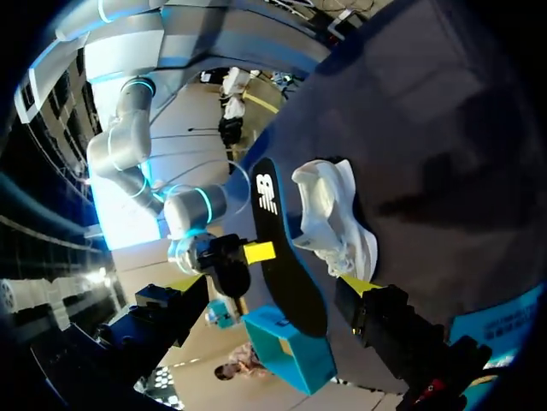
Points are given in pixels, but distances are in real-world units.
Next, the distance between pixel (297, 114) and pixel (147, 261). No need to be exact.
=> approx. 2241 mm
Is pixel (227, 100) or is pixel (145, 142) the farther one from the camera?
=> pixel (227, 100)
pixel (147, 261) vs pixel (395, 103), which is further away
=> pixel (147, 261)
